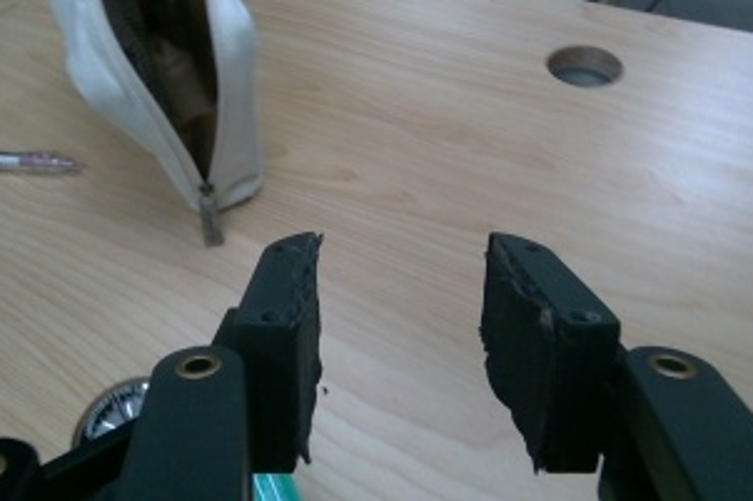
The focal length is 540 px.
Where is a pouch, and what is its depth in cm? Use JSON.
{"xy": [158, 31], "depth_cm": 30.7}
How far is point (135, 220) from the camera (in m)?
0.306
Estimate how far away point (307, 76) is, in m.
0.380
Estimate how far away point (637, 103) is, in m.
0.335
